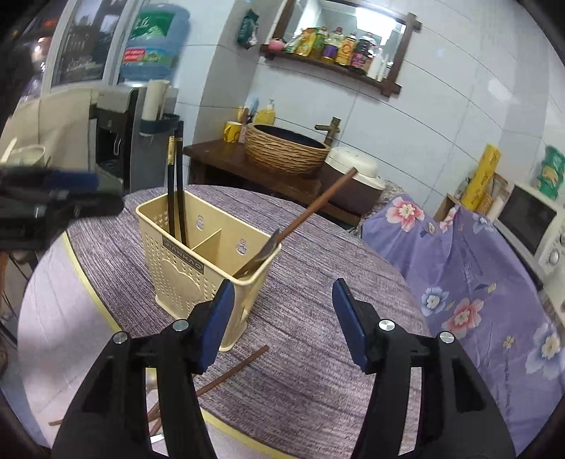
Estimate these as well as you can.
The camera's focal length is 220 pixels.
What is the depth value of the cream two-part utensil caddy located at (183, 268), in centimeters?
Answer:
18.2 centimeters or so.
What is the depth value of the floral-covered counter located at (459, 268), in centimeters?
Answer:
64.1 centimeters or so.
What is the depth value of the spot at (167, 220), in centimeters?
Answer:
22.9 centimeters or so.
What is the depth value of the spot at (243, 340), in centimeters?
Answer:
26.3 centimeters or so.
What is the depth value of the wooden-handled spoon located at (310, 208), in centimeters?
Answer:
19.6 centimeters or so.
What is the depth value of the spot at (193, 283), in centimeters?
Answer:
18.5 centimeters or so.
